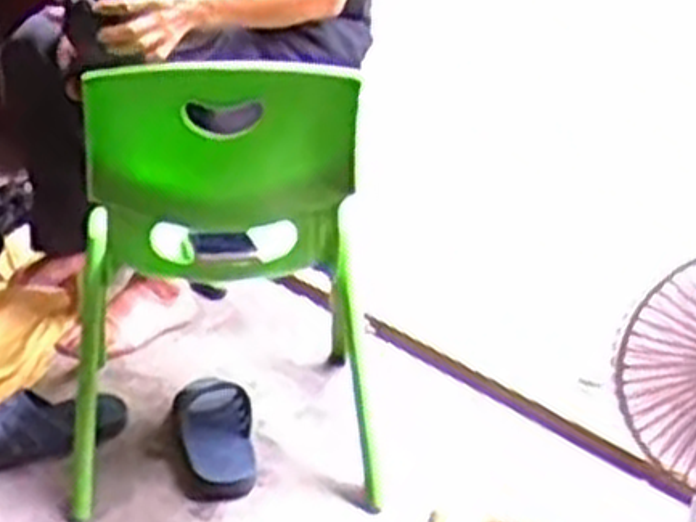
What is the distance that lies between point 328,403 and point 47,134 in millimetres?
598

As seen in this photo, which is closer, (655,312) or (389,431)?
(655,312)

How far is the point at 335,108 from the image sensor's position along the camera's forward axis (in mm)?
1265

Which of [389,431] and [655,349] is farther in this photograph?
[389,431]

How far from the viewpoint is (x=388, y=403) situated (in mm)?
1437

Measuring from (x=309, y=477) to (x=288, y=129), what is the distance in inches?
17.64

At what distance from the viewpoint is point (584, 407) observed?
1.775m

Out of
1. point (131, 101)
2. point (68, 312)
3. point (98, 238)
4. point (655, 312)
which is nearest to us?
point (655, 312)

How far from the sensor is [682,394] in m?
0.782

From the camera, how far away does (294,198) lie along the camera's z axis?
53.00 inches

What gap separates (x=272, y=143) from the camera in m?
1.300

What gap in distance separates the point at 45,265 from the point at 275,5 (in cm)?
60.8

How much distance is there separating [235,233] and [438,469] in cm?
36.0

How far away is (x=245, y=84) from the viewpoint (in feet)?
4.099

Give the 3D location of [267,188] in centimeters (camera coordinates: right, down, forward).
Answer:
(-8.9, -8.0, 134.0)

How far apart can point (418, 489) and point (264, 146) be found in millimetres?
442

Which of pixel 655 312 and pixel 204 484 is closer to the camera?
pixel 655 312

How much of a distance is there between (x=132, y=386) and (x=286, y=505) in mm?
377

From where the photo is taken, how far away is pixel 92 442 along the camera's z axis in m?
1.448

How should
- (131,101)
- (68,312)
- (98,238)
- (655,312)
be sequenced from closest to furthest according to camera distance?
(655,312) → (131,101) → (98,238) → (68,312)

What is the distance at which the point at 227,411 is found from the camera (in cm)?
153.3

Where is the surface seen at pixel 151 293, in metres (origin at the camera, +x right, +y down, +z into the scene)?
(-0.298, 0.049, 1.829)

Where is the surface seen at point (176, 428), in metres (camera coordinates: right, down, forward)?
(-0.224, 0.217, 1.570)
